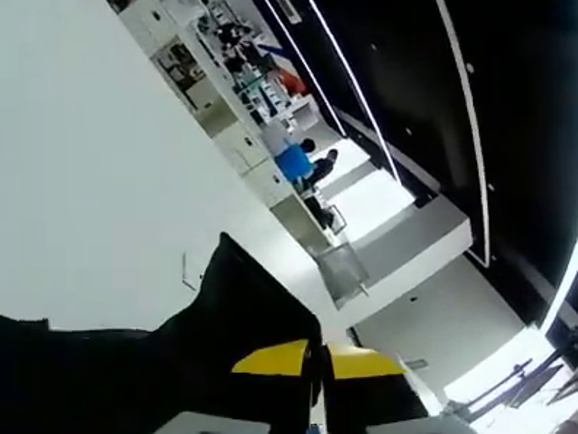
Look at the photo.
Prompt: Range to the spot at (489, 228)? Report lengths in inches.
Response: 146.9 in or so.

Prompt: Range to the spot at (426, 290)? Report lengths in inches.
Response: 188.9 in or so.

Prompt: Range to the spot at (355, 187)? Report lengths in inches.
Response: 238.5 in or so.

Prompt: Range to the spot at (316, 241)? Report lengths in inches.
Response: 120.1 in or so.

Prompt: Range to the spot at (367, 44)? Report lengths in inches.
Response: 146.2 in or so.

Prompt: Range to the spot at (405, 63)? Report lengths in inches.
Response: 128.4 in or so.

